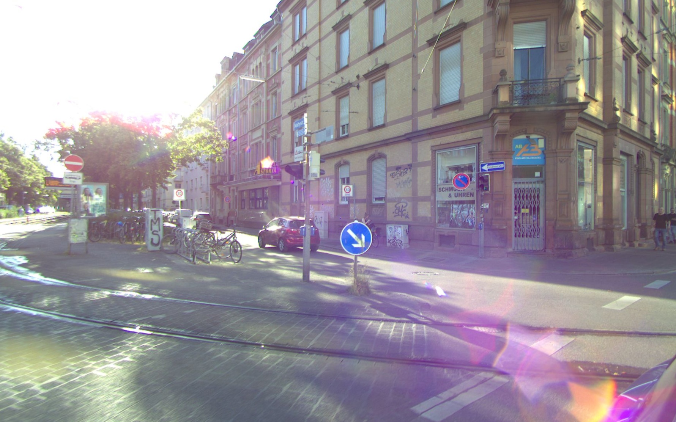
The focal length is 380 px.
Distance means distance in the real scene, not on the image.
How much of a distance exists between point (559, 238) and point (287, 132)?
64.0 feet

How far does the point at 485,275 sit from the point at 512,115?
20.9ft

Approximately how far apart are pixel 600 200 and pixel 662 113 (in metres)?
11.2

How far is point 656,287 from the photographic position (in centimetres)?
784

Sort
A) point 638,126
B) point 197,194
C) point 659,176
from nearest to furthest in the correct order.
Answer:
point 638,126 → point 659,176 → point 197,194

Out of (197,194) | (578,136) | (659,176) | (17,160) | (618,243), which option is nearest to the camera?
(578,136)

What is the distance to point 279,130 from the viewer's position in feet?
94.2

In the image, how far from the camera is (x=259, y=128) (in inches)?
1272

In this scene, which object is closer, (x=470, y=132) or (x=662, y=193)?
(x=470, y=132)

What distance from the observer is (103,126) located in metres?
26.6

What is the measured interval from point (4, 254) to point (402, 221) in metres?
15.2

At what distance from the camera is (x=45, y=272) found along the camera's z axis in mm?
9161

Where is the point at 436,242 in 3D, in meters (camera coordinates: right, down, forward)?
(3.99, 1.21, 15.43)

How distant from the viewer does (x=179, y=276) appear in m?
9.01

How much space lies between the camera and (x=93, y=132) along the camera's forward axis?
26.1 meters

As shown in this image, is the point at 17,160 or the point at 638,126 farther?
the point at 17,160

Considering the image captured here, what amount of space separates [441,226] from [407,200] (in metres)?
2.30

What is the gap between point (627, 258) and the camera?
12.1 meters

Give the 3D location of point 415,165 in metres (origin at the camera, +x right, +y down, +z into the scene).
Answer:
(3.36, -1.92, 16.50)

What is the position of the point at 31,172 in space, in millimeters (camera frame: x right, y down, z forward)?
(-63686, -7630, 76726)

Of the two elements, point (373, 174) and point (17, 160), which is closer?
point (373, 174)

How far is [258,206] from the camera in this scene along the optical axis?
33234mm

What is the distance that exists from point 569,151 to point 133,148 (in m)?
26.7
